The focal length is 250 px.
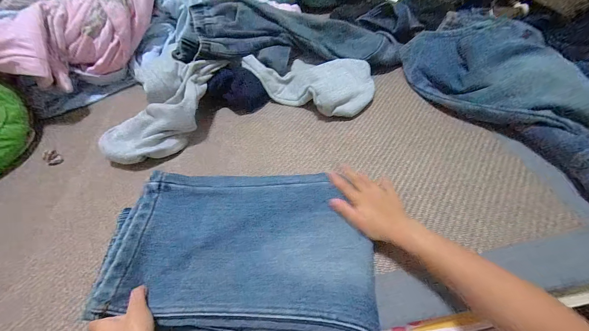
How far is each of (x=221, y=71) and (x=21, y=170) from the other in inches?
20.12

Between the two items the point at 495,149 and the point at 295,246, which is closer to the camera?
the point at 295,246

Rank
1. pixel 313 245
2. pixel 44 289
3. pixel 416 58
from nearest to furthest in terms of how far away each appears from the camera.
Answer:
pixel 313 245 → pixel 44 289 → pixel 416 58

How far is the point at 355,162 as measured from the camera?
47.5 cm

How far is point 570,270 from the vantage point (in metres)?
0.340

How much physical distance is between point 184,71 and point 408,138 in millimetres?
516

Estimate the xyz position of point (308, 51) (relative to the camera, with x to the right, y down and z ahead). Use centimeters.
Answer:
(3.7, -30.4, 66.5)

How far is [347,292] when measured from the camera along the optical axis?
0.281 meters

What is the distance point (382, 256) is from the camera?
0.355 m

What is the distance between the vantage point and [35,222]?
1.576 feet

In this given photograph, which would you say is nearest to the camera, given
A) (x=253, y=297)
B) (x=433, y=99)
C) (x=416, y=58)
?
(x=253, y=297)

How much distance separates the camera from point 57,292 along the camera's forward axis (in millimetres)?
382

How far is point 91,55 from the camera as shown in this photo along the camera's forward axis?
692 millimetres

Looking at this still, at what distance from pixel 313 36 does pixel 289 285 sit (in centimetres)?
60.8

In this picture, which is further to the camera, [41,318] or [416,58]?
[416,58]

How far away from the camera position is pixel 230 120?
24.13 inches

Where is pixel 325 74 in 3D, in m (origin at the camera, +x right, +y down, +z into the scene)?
(0.071, -0.207, 0.568)

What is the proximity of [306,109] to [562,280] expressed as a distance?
51.5 centimetres

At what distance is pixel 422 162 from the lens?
1.488 feet

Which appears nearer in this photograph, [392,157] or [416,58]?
[392,157]

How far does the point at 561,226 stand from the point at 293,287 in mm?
383

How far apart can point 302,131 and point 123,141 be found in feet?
1.265

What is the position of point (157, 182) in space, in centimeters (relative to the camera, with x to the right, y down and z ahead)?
(-21.8, 2.7, 39.6)
